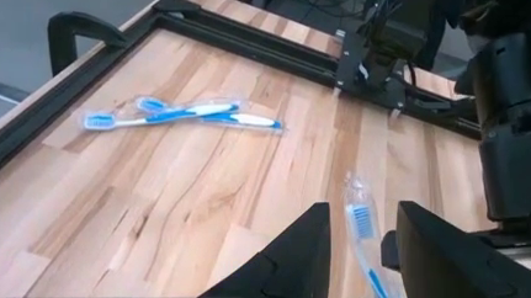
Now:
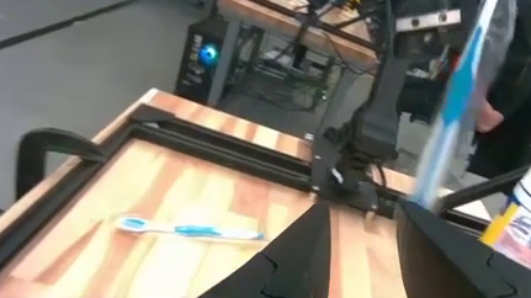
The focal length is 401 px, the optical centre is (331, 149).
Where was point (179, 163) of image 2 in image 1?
[203, 53]
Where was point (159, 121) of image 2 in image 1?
[184, 11]
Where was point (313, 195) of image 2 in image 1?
[338, 90]
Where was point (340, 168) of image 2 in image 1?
[366, 63]
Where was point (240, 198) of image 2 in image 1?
[262, 90]
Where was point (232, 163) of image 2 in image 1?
[257, 55]
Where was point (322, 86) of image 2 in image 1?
out of view
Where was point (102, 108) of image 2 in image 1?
hidden
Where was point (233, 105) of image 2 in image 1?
[280, 9]
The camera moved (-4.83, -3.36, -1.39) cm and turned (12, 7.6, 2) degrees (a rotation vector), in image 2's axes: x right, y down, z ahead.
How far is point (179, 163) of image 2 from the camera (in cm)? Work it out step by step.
Same point in image 1: (203, 53)
Lens distortion: small
With the camera's turn undone = (203, 53) rotated by (-12, -7.6, -2) degrees = (144, 142)
Parallax in x = 144 - 179 = -35 px
Pixels from centre = 144 - 331 = -187 px
Depth = (focal length · move right - pixels from centre · move ahead) / parallax = (401 · (-4.83) - (-187) · (-1.39)) / (-35) = (-1936.83 - 259.93) / (-35) = -2196.76 / (-35) = 62.8 cm
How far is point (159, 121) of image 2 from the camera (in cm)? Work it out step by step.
Same point in image 1: (184, 11)
Lens distortion: small
With the camera's turn undone = (184, 11) rotated by (-12, -7.6, -2) degrees = (126, 101)
Parallax in x = 126 - 159 = -33 px
Pixels from centre = 126 - 331 = -205 px
Depth = (focal length · move right - pixels from centre · move ahead) / parallax = (401 · (-4.83) - (-205) · (-1.39)) / (-33) = (-1936.83 - 284.95) / (-33) = -2221.78 / (-33) = 67.3 cm
